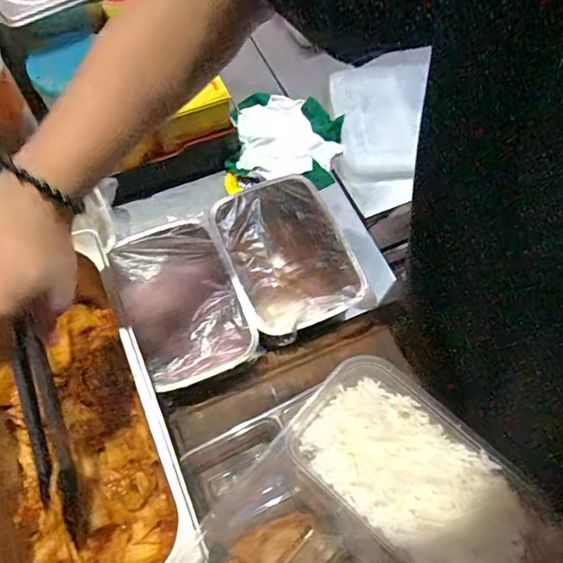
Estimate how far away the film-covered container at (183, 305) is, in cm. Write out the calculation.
Endpoints: (146, 231), (213, 377)
Physical span ≈ 17.6 cm
Apparent span = √((213 - 146)² + (377 - 231)²) = 161 px
Focal length ≈ 490 px
Distance = focal length · physical span / apparent span = 490 · 17.6 / 161 = 53.6 cm
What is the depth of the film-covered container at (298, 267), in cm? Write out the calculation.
Endpoints: (255, 185), (318, 323)
Physical span ≈ 17.3 cm
Apparent span = √((318 - 255)² + (323 - 185)²) = 152 px
Distance = focal length · physical span / apparent span = 490 · 17.3 / 152 = 55.8 cm
